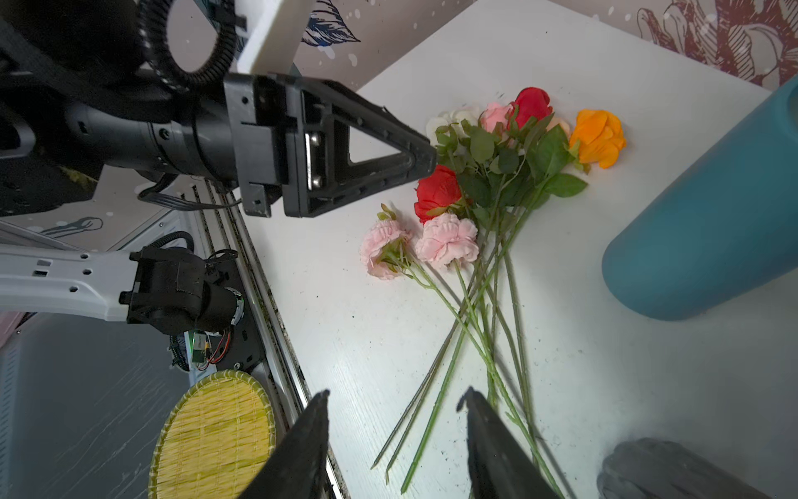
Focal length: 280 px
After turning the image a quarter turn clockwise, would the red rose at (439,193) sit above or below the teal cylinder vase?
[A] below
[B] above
B
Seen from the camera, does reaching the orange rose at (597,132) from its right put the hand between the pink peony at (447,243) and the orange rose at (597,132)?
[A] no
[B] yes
A
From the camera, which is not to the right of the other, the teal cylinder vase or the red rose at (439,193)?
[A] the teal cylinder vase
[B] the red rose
B
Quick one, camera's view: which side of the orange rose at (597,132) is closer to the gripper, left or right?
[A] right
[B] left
B
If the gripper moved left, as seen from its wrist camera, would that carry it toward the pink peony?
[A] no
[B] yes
A
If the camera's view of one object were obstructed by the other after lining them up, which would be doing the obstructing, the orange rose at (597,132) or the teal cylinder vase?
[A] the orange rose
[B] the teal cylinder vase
B
